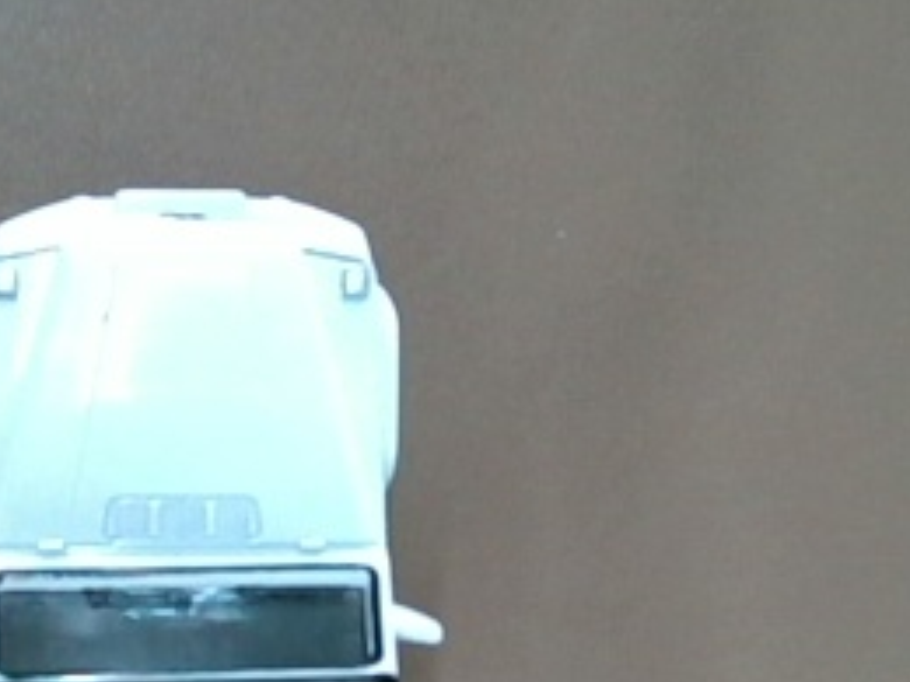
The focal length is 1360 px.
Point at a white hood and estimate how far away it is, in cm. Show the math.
Location: (180, 421)
Endpoints: (178, 190), (178, 554)
Apparent size = 554 - 190 = 364 px
Physical size ≈ 4.2 cm
Distance from the camera = focal length * physical size / apparent size = 1360 * 4.2 / 364 = 15.7 cm
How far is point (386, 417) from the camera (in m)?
0.155
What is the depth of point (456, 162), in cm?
18.2
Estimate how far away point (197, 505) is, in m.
0.147
